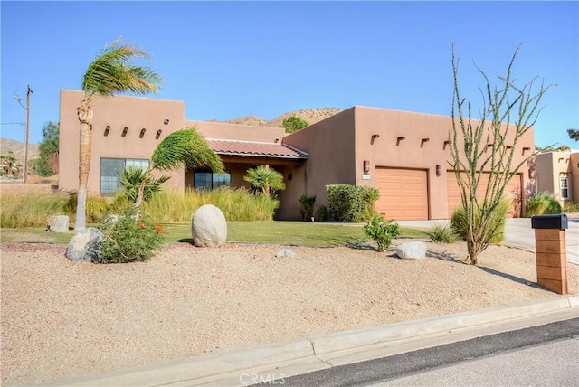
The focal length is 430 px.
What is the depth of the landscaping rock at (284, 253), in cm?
753.9
